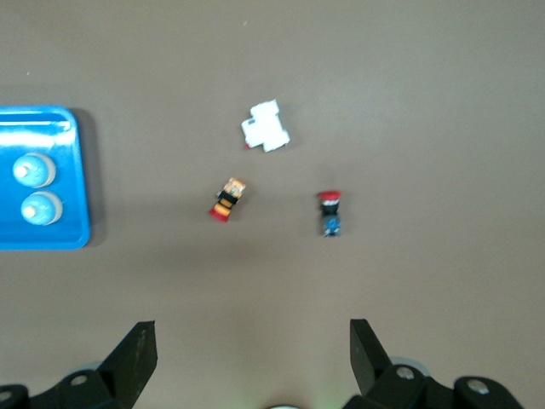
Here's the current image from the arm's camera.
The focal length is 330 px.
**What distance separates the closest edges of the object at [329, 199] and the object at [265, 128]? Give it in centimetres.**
10.4

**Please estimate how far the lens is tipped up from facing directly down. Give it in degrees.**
11

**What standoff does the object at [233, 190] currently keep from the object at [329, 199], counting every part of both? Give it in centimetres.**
13.1

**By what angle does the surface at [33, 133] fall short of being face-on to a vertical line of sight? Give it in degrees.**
0

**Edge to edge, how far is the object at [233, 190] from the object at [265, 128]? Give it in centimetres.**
6.1

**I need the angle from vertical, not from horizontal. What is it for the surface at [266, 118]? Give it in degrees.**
90

